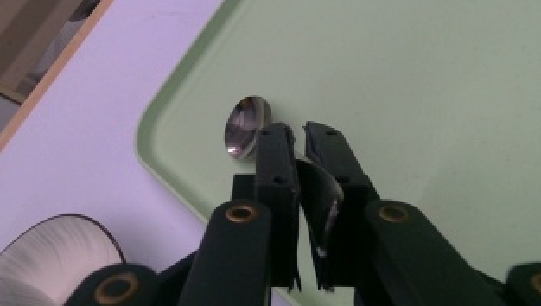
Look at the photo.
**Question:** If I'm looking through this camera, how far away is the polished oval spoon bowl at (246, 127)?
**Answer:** Roughly 0.205m.

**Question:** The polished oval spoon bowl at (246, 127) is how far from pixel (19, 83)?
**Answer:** It's about 1.363m.

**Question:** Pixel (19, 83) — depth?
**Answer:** 1.246m, roughly.

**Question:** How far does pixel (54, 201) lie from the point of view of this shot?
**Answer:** Approximately 0.294m.

